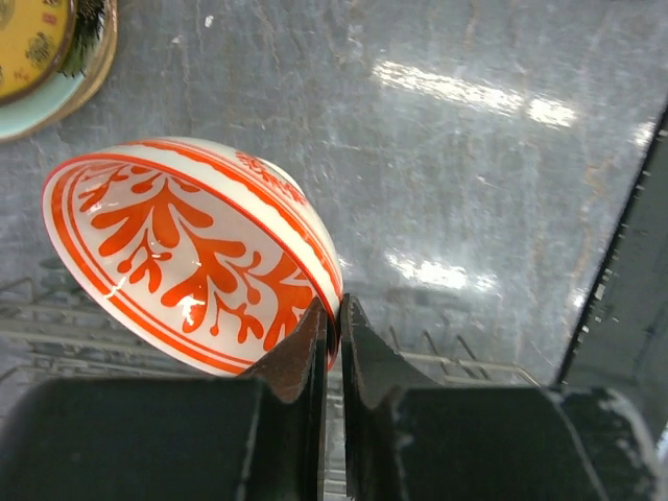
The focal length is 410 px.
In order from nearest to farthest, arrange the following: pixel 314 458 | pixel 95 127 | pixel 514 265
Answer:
pixel 314 458 → pixel 95 127 → pixel 514 265

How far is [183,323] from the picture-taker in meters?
0.183

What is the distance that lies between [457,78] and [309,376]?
290mm

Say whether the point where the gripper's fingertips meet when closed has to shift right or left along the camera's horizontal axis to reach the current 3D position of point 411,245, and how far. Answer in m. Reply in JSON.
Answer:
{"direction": "right", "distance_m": 0.061}

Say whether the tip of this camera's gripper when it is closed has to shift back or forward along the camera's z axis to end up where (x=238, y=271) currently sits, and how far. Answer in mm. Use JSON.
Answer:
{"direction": "forward", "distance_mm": 40}

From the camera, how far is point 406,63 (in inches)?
11.89

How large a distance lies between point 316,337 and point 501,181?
27.4 centimetres

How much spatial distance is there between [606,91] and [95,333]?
459 millimetres

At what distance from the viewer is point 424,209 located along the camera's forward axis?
330 millimetres

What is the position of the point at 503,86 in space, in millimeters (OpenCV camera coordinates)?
(124, -126, 308)

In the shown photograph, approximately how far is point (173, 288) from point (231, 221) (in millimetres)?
40

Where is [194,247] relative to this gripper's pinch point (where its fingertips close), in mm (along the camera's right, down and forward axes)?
(-64, -20, 35)

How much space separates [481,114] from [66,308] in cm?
37.2

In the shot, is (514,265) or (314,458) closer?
(314,458)

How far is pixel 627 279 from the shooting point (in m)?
0.350

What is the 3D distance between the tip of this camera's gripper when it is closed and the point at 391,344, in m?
0.223

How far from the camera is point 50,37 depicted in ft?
0.861

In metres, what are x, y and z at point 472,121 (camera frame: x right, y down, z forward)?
(0.102, -0.101, 0.314)

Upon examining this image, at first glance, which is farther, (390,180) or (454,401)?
(390,180)

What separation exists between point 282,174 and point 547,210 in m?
0.271

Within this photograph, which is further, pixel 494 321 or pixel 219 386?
pixel 494 321

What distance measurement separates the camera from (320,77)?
0.302 meters

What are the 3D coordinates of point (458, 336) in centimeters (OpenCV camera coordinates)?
(10.4, 7.4, 35.9)

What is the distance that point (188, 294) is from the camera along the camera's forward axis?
0.186 metres

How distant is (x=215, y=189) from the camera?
11.1cm

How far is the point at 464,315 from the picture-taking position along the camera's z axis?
35.5 centimetres

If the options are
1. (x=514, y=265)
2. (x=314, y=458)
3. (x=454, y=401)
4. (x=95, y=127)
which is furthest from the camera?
(x=514, y=265)
